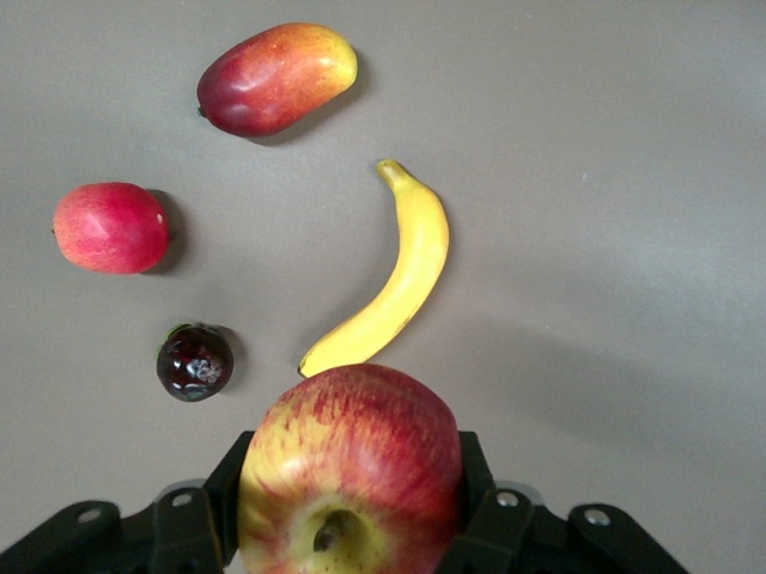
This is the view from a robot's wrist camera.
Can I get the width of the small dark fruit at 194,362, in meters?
Maybe 0.061 m.
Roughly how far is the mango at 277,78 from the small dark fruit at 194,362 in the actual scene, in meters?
~0.226 m
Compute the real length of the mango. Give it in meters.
It's about 0.115 m long.
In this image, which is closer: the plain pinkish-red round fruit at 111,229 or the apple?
That's the apple.
